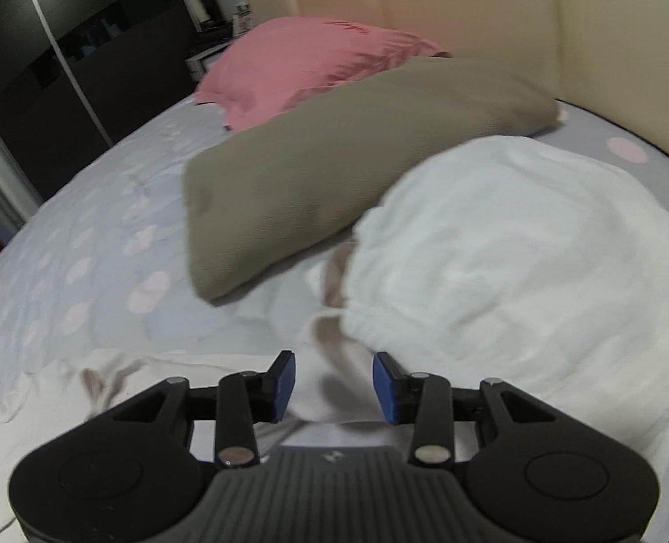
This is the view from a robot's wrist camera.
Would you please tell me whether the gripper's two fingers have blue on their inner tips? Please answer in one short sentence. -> Yes, both fingers have blue on their inner tips.
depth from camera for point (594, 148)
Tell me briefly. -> Looks like 33 centimeters.
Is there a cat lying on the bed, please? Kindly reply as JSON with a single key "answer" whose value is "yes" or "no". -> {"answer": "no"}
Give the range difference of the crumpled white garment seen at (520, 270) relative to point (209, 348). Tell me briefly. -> -14 centimeters, approximately.
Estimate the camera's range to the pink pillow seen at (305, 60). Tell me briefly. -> Roughly 54 centimeters.
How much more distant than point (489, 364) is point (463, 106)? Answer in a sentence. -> Point (463, 106) is farther by 22 centimeters.
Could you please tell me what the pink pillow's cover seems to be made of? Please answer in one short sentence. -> It seems to be made of fabric.
